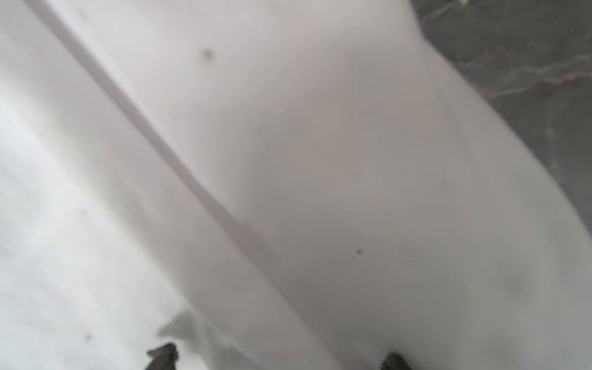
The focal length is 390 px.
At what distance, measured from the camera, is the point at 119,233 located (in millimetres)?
93

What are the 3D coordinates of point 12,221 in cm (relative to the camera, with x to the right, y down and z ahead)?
(-6.5, 0.7, 8.8)

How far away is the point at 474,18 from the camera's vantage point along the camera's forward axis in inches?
3.07

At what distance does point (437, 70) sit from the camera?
8.2 centimetres

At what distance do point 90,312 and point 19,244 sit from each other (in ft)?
0.078

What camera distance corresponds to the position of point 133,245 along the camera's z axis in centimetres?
9.4

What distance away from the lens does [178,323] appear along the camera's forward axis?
10.3cm

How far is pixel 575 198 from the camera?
0.089m

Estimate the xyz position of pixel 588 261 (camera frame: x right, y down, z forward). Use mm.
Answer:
(69, 16, 94)

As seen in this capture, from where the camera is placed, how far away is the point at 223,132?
86 mm

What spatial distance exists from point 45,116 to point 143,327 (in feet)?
0.182

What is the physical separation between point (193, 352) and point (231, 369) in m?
0.011

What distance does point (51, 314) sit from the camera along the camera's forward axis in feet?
0.326

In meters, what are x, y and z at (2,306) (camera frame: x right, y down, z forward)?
(-0.071, 0.027, 0.095)

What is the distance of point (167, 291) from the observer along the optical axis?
0.100 metres

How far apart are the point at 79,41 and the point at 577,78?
102mm

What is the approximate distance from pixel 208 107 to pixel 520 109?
6.8cm
